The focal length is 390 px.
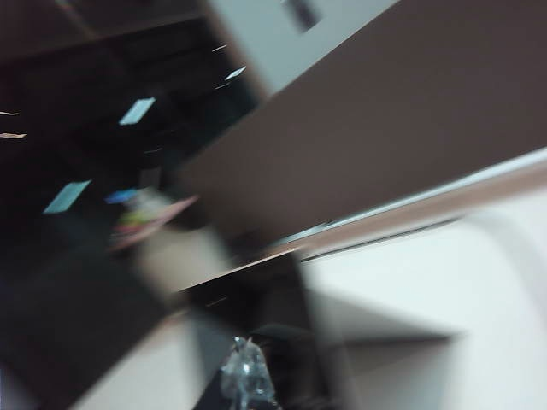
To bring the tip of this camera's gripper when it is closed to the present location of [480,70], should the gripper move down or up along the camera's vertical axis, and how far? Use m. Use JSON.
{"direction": "up", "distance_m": 0.238}

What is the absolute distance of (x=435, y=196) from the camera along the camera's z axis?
0.726 m

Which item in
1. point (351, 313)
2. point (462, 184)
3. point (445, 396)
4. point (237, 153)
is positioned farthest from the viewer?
point (237, 153)

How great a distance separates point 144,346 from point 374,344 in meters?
0.779

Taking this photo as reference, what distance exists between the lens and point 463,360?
0.362m

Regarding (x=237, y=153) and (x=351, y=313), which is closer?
(x=351, y=313)

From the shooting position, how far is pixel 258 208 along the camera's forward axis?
1.057 metres

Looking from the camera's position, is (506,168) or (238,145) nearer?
(506,168)

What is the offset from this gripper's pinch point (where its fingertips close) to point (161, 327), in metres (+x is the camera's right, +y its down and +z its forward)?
(-0.319, 0.312, 1.003)

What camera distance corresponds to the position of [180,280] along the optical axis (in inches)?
39.31

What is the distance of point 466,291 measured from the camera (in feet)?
1.455

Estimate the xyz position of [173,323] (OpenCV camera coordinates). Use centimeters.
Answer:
(-28.5, 32.6, 106.3)

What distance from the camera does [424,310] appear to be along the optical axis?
0.460 metres

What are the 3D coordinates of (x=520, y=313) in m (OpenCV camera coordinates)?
(0.229, 0.104, 0.369)

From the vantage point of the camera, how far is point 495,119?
615 millimetres

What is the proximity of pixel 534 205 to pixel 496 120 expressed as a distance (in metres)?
0.169

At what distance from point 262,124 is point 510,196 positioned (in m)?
0.511

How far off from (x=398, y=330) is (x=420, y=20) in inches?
17.97

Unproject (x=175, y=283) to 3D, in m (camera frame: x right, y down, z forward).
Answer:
(-0.263, 0.203, 0.996)

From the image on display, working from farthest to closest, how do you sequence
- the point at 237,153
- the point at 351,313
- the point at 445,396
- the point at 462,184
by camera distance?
the point at 237,153
the point at 462,184
the point at 351,313
the point at 445,396

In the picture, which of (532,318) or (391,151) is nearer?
(532,318)

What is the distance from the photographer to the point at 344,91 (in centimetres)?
72.6

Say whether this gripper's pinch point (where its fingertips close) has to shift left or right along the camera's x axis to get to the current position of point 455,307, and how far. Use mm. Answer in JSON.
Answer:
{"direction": "right", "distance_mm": 205}

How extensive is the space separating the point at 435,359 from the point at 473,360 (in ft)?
0.126

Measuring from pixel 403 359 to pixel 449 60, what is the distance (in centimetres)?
45.1

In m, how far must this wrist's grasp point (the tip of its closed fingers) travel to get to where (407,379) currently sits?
0.347

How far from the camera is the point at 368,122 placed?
73.3 cm
